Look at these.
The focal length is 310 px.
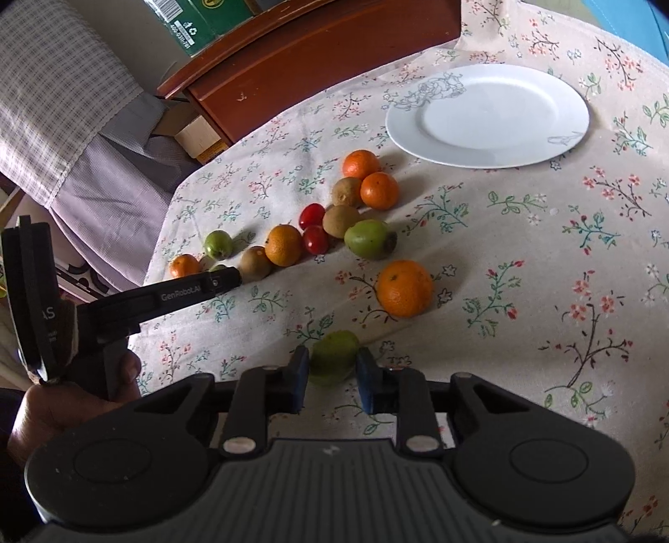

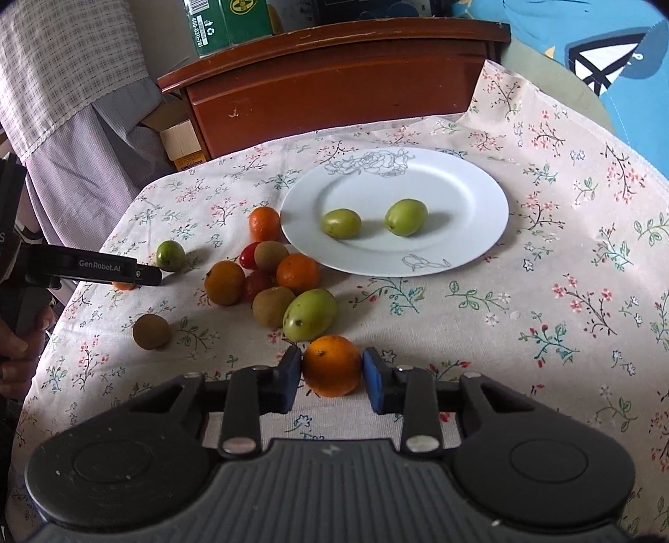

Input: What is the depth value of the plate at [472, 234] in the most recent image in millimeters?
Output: 224 millimetres
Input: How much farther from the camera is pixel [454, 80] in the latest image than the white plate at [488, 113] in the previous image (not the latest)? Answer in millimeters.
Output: 101 millimetres
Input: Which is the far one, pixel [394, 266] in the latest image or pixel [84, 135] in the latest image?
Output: pixel [84, 135] in the latest image
